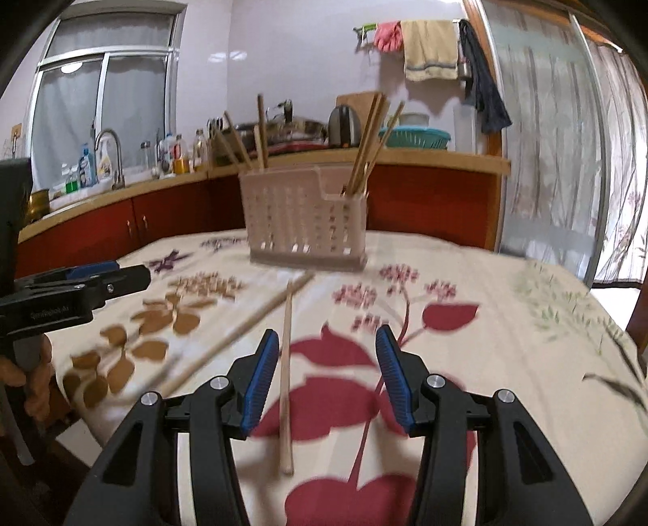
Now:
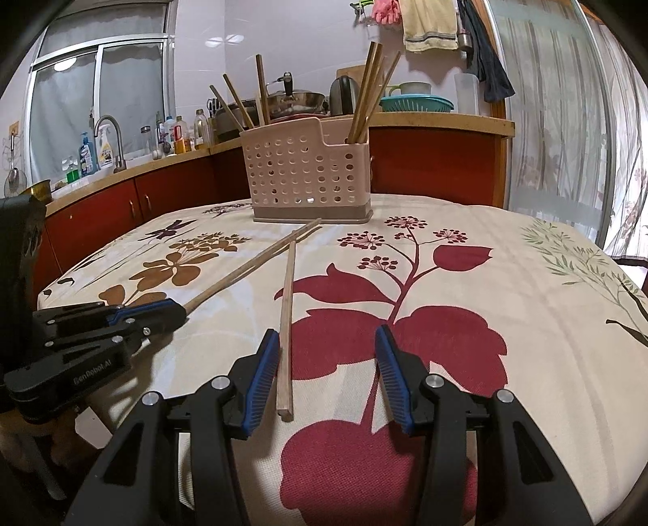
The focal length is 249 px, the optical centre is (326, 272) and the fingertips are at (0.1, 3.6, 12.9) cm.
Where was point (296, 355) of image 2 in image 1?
[295, 419]
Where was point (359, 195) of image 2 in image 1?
[355, 246]
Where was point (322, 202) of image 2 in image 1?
[317, 251]
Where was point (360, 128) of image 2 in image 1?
[359, 179]
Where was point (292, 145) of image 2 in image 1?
[290, 193]
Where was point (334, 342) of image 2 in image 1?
[328, 407]
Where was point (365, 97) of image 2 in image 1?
[365, 149]
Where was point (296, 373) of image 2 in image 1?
[295, 436]
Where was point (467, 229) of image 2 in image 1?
[457, 281]
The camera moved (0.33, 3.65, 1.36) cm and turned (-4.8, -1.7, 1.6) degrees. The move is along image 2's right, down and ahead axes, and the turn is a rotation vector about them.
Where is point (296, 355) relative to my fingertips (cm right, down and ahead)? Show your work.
Same point in image 1: (295, 419)
Lens distortion: too large to triangulate
Depth by eye ≈ 13.4 cm
Right of the camera ≈ -1.7 cm
Down from the camera ≈ 4.6 cm
From the fingertips = (right, down, depth) - fingertips = (-1.7, 4.6, 13.4) - (0.1, 3.6, 12.9) = (-1.8, 1.0, 0.5) cm
If I closed now, would that point be between the fingertips? maybe
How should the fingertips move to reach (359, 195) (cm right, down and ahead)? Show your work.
Same point in image 1: (355, 246)
Lens distortion: too large to triangulate
Depth by eye ≈ 30.8 cm
Right of the camera ≈ 4.3 cm
Down from the camera ≈ -10.0 cm
From the fingertips = (right, down, depth) - fingertips = (4.3, -10.0, 30.8) - (0.1, 3.6, 12.9) = (4.2, -13.6, 17.9) cm
If I closed now, would that point be between the fingertips? no
